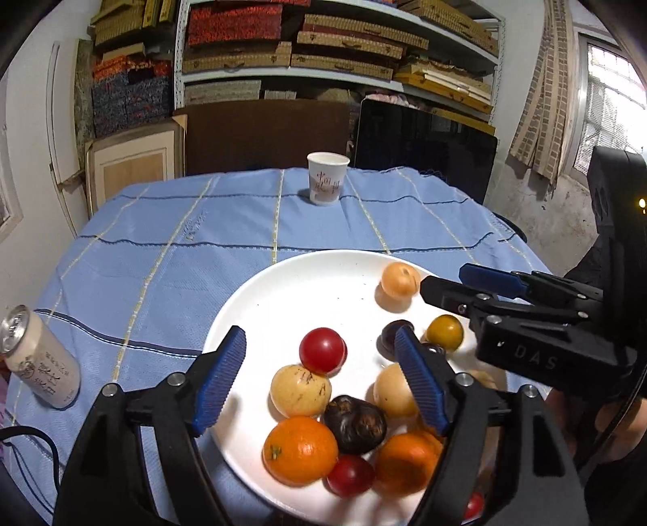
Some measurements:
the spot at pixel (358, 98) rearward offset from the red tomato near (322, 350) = 97 cm
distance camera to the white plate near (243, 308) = 21 cm
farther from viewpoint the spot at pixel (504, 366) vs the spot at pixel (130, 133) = the spot at pixel (130, 133)
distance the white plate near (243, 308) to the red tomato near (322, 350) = 9 cm
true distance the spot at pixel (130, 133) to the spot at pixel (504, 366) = 150 cm
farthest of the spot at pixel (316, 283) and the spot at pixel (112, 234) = the spot at pixel (112, 234)
